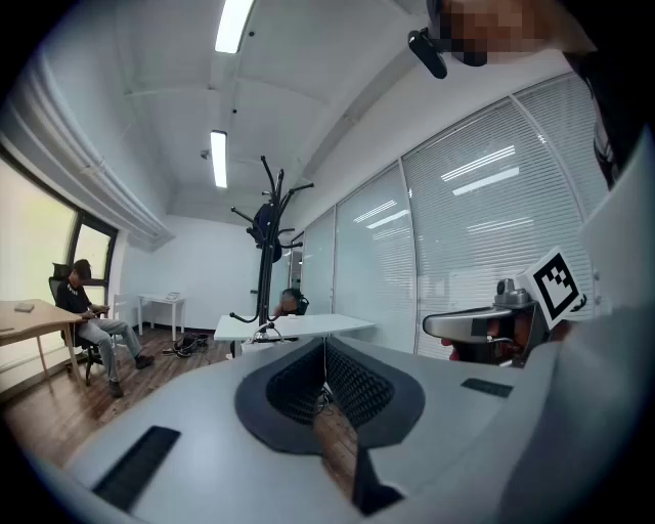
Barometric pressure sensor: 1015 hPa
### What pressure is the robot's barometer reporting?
1015 hPa

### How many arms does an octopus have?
Eight

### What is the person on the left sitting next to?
A wooden-topped table

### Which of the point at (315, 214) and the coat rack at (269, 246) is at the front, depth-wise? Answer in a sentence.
For the point at (315, 214) versus the coat rack at (269, 246), closer to the camera is the coat rack at (269, 246).

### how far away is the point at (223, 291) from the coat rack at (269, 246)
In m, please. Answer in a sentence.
Going straight from the coat rack at (269, 246) to the point at (223, 291) covers 3.15 meters.

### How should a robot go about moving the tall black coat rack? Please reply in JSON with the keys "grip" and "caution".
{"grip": "hold the central pole firmly and keep it upright", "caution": "move slowly so it doesn't tip and its arms don't hit anything"}

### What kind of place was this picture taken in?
An indoor office-like room

